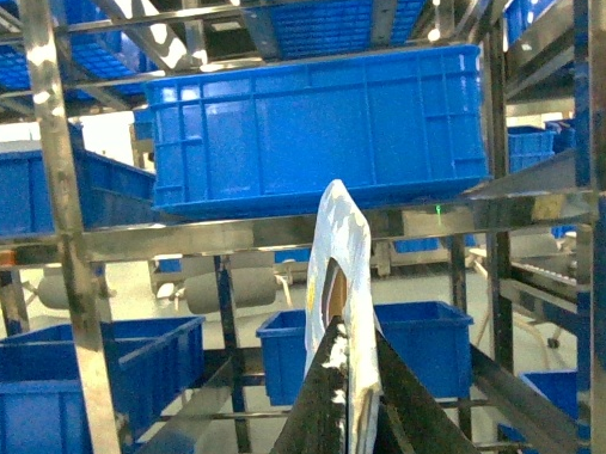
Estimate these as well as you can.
<question>In terms of distance to the camera, which is greater: the surface at column 323, row 428 or the surface at column 106, row 102?</question>
<answer>the surface at column 106, row 102</answer>
<question>From this vantage point, how far off is the surface at column 221, row 275? [centimetres]</question>
<answer>132.1 cm</answer>
<question>Is the surface at column 438, row 428 or the surface at column 265, row 224 the nearer one?</question>
<answer>the surface at column 438, row 428</answer>
<question>The surface at column 375, row 447: more than 17 cm from the lens or not?</question>
<answer>no</answer>
<question>how far is the surface at column 265, row 224 from the surface at column 221, row 275 in real life
[centimetres]</question>
<answer>78.4 cm</answer>
<question>Measure how far the surface at column 6, row 202 and the surface at column 106, row 102 are from each other. [centimetres]</question>
<answer>39.1 cm</answer>
<question>Give me the depth of the surface at column 6, row 202. [centimetres]</question>
<answer>92.3 cm</answer>
<question>Estimate the distance that separates the surface at column 438, row 428 and the surface at column 323, row 428. [centimetres]</question>
<answer>1.6 cm</answer>
